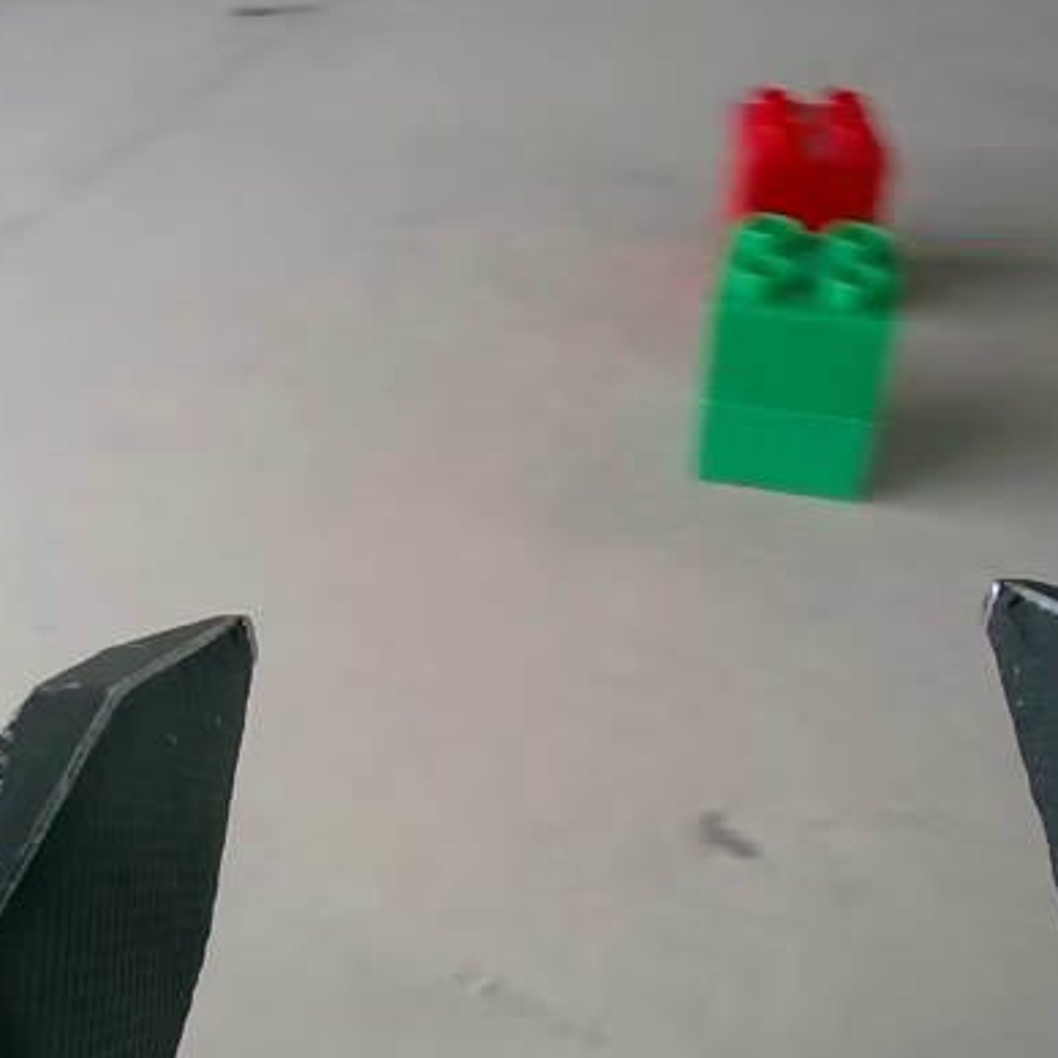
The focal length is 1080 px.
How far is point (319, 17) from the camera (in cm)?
39.9
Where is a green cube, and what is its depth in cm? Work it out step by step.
Pixel: (800, 335)
Edge pixels: (791, 409), (813, 231)
Span in the image = √((813 - 791)² + (409 - 231)²) = 179 px
Physical span ≈ 3.2 cm
Depth = focal length · physical span / span in the image = 1080 · 3.2 / 179 = 19.3 cm
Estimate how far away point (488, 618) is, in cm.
17.5
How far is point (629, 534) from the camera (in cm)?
19.0
